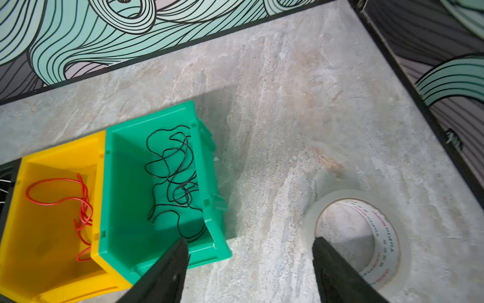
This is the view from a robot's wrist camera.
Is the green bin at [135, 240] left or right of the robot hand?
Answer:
Left
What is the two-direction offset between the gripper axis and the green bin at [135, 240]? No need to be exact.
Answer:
Left by 13 cm / down by 9 cm
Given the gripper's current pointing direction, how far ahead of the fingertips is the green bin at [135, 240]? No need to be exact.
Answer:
7 cm
